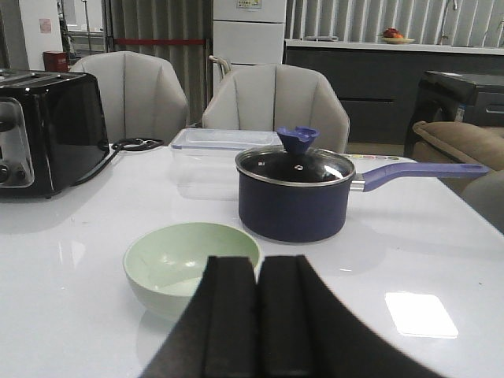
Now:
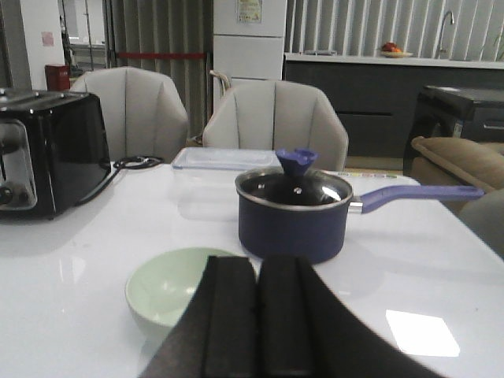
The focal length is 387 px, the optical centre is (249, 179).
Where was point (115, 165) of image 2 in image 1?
[113, 147]
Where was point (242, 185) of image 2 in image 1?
[242, 163]
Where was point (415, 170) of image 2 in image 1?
[416, 154]
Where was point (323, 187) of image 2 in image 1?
[324, 165]
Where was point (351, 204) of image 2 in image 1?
[353, 182]
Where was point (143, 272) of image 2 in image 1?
[142, 246]
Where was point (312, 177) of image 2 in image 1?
[313, 155]
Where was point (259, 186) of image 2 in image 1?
[259, 163]
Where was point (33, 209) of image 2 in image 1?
[30, 188]
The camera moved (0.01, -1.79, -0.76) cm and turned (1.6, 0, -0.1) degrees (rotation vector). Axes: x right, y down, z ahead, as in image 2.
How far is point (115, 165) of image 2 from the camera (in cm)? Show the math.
Same point in image 1: (113, 147)
Lens distortion: small
Without the rotation = (113, 147) rotated by (-1.6, 0, 0.1) degrees = (113, 158)
Parallax in y = 158 - 165 = -7 px, too small to triangulate
Depth by eye ≈ 89.0 cm
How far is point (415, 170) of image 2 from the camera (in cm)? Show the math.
Same point in image 1: (416, 154)
Lens distortion: small
Without the rotation = (416, 154) rotated by (-1.6, 0, 0.1) degrees = (416, 165)
Parallax in y = 165 - 170 = -5 px, too small to triangulate
Depth by eye ≈ 180.5 cm
